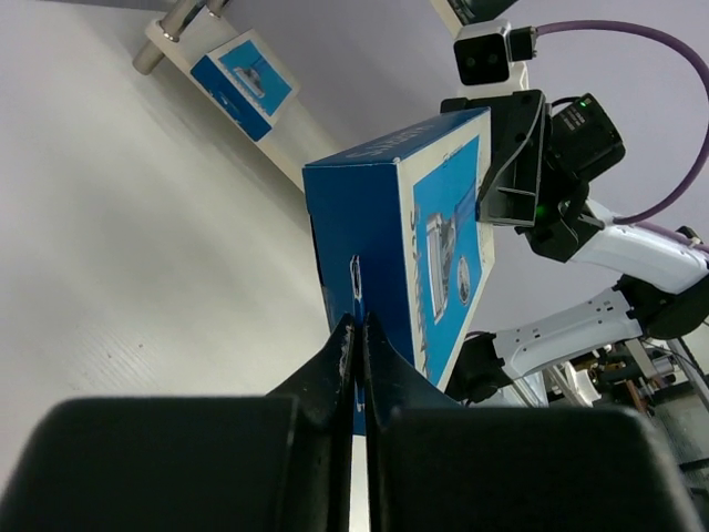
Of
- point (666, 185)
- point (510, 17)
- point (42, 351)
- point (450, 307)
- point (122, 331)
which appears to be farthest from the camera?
point (666, 185)

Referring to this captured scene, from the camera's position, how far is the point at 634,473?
3.0 cm

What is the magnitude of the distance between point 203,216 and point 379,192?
0.43 metres

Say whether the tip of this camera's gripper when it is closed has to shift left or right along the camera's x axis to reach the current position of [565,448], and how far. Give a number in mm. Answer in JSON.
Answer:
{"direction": "right", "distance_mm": 17}

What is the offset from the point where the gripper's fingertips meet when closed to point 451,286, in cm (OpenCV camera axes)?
(4.7, -0.9, 6.8)

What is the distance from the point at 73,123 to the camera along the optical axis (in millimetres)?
437

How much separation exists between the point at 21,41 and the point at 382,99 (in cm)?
57.9

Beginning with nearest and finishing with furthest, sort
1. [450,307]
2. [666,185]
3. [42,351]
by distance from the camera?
[450,307] → [42,351] → [666,185]

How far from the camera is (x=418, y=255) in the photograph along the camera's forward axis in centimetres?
16.3

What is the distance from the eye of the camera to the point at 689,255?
0.50 m

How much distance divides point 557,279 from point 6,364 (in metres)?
0.94

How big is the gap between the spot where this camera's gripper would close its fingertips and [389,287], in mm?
17

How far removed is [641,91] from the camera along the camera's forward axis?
0.75m

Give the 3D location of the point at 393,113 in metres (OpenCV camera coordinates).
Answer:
(0.065, -0.306, 0.863)

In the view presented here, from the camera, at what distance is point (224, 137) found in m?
0.64

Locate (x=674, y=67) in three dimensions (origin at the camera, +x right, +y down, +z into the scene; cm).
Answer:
(52.7, -33.7, 72.4)

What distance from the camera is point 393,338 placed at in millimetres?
160

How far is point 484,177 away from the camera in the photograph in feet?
0.94

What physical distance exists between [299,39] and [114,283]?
645 millimetres

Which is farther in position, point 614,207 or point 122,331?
point 614,207

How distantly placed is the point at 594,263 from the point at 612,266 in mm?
28

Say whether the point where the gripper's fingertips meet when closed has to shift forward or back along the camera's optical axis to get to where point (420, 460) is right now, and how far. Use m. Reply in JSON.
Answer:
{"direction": "back", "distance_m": 0.118}

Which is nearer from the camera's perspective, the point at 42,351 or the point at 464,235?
the point at 464,235

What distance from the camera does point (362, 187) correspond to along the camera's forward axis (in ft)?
0.46

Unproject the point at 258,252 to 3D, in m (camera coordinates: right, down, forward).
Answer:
(-0.135, -0.020, 0.574)

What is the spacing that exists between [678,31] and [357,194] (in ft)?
2.73

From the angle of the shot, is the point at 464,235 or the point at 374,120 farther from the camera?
the point at 374,120
